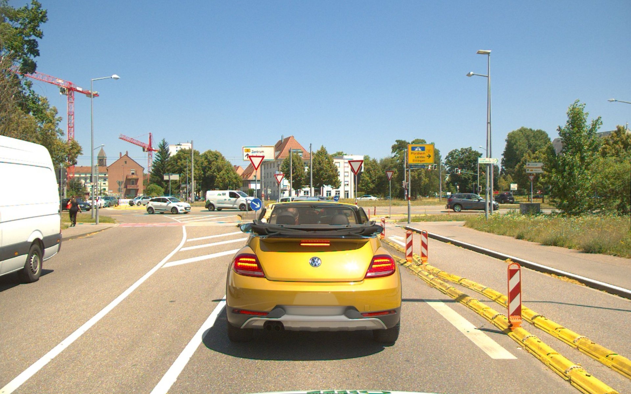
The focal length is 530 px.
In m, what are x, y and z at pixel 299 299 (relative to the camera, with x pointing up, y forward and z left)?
(-0.91, 4.76, 0.19)

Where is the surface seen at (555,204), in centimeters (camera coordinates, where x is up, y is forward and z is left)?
(-55, 2889, -1277)

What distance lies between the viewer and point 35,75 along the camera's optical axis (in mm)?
28479

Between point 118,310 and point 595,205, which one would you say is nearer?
point 118,310

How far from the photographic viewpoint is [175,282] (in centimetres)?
952

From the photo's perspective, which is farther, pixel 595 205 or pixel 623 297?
pixel 595 205

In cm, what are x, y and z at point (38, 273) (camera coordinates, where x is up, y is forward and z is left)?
(-146, 1019, 543)

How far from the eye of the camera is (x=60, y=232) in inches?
444

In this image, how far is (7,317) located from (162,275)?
3585 millimetres

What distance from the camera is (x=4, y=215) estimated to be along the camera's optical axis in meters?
8.68

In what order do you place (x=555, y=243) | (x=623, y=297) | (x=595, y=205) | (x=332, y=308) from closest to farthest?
(x=332, y=308) → (x=623, y=297) → (x=555, y=243) → (x=595, y=205)

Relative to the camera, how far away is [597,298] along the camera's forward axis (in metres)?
8.18

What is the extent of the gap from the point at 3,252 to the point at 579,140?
27.6 metres

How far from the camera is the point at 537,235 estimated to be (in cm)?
1674

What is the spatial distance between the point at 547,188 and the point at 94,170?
30067 mm

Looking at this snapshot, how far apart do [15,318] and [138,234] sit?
16839mm

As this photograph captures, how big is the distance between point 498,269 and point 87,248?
12.6 meters

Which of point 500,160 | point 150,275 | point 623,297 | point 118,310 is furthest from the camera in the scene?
point 500,160

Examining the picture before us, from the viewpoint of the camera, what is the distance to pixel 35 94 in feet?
91.1

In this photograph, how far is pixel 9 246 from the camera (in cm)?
882

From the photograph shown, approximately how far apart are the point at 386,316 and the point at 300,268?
907mm

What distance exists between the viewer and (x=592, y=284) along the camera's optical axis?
9488mm

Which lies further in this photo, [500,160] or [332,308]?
[500,160]
